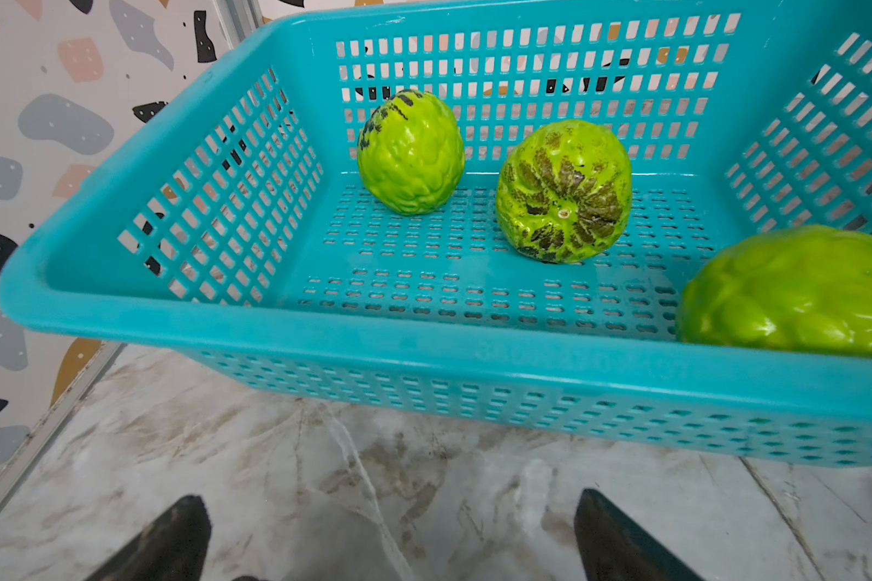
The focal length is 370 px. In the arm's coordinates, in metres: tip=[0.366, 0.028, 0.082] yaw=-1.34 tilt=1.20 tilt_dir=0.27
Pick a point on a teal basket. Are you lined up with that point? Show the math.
Teal basket: at (328, 344)
Spot straight below the gripper: (409, 563)
Gap right in the image ≈ -0.012 m
Gap up in the image ≈ 0.027 m
Image right, in the arm's axes = (cos(yaw), sin(yaw)) = (cos(-1.34), sin(-1.34)) = (0.229, -0.973)
Image up, in the arm's axes = (-sin(yaw), cos(yaw)) = (0.973, 0.229)
Move = gap right · image right + gap up · image up = -0.012 · (0.229, -0.973) + 0.027 · (0.973, 0.229) = (0.024, 0.018) m
Goal = tip + move = (0.366, 0.028) + (0.024, 0.018) = (0.390, 0.046) m
Distance to move = √(0.024² + 0.018²) = 0.030 m
Lined up (within 0.02 m)? 0.030 ≥ 0.02, so no
